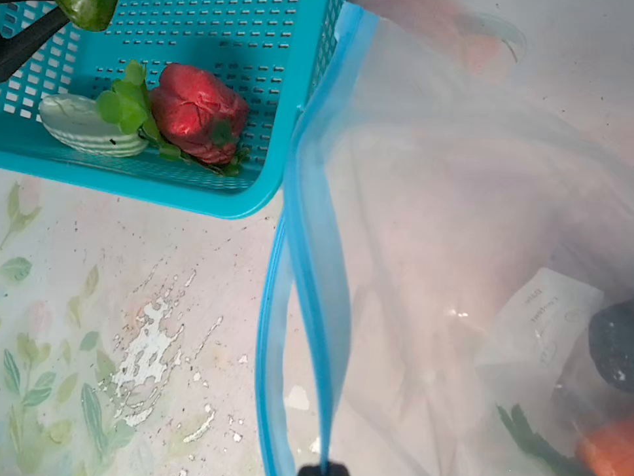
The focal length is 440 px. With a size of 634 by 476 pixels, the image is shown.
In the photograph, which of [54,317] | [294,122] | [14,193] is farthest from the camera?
[14,193]

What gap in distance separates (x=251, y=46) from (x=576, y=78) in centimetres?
25.0

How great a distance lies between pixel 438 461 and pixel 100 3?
13.71 inches

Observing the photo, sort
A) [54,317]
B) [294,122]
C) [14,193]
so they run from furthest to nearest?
[14,193] > [54,317] > [294,122]

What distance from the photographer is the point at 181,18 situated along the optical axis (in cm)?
41.5

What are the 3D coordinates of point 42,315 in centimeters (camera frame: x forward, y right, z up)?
(45.9, -28.4, -7.5)

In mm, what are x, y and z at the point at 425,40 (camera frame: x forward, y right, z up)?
(319, 79, 133)

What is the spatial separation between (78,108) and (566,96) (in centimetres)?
39.1

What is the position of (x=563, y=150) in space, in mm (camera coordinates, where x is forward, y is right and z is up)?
(274, 153, 51)

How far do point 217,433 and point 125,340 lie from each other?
0.402 feet

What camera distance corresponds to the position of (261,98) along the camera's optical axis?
0.368 meters

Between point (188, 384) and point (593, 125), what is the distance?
348mm

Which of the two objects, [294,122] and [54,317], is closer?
[294,122]

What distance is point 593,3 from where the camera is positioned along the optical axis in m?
0.277

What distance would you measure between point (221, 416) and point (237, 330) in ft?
0.213

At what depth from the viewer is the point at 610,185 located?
0.863 feet

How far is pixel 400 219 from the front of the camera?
31.8cm

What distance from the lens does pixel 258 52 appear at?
375 mm

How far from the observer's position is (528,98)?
28.7cm

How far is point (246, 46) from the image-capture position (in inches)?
15.01

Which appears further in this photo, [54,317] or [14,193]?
[14,193]

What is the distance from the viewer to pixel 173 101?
32.7 cm
